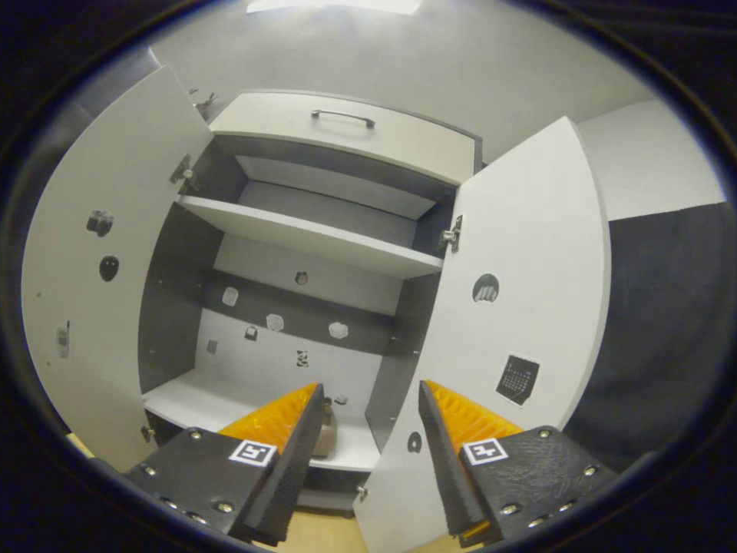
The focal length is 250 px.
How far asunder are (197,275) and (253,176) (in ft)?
1.095

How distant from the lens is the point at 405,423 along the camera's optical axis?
307mm

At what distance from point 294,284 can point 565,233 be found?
58.7 centimetres

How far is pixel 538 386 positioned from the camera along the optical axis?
0.439 ft

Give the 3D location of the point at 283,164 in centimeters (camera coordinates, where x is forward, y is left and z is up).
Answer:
(47.4, 18.8, 28.1)

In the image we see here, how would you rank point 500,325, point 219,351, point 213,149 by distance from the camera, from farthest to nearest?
1. point 219,351
2. point 213,149
3. point 500,325

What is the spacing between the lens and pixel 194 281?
49.5 centimetres

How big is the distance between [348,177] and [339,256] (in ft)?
0.653

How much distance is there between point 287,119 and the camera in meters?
0.352

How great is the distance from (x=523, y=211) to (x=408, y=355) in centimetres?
34.8

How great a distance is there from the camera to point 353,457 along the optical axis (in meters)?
0.372

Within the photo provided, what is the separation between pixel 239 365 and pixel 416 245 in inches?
23.50

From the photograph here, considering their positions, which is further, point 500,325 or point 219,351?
point 219,351

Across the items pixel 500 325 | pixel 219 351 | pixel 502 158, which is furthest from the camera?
pixel 219 351

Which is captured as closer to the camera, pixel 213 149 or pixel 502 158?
pixel 502 158

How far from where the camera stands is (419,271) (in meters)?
0.474

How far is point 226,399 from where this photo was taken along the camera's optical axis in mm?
457

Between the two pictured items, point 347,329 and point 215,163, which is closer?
point 215,163

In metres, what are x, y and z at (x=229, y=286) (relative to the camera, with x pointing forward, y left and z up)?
(0.586, 0.372, -0.030)

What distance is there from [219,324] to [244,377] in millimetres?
178

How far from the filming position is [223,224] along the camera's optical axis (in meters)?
0.486

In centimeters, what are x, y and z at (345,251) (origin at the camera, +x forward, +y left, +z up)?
(47.2, 4.5, 5.5)

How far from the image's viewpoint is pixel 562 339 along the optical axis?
0.431 ft
